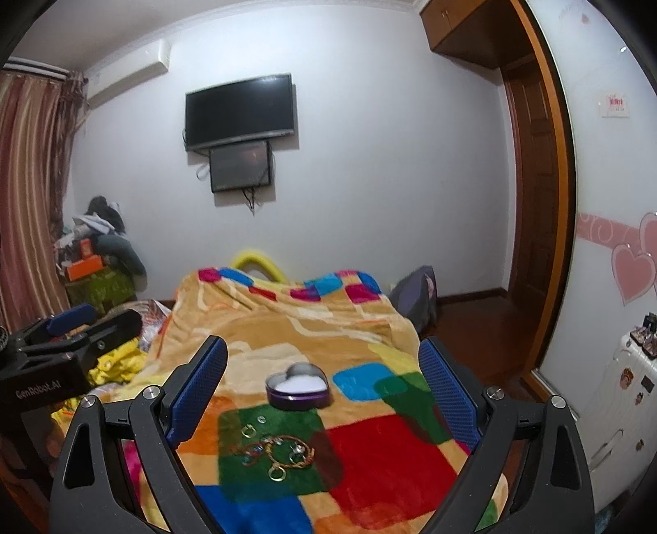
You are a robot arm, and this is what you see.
If I'm looking through this camera, how far away is the spot at column 405, row 68?
That's 1.29 metres.

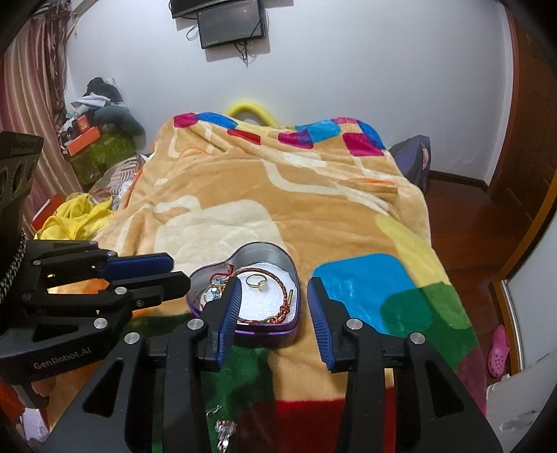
If I'm looking through this camera, how far away is the spot at column 190, row 306?
That's 0.16 metres.

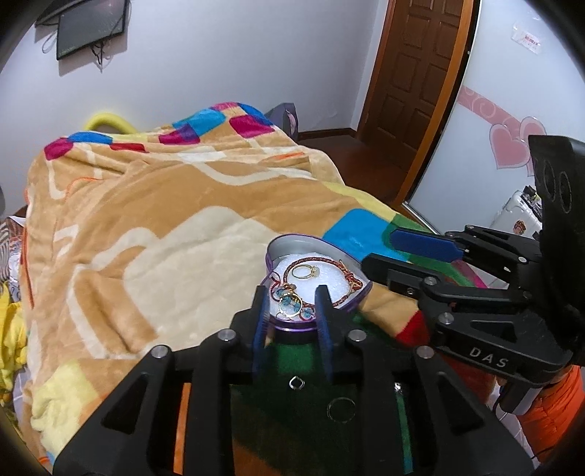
If I'm looking through this camera, how far away is the spot at column 462, row 204?
That's 0.89 metres.

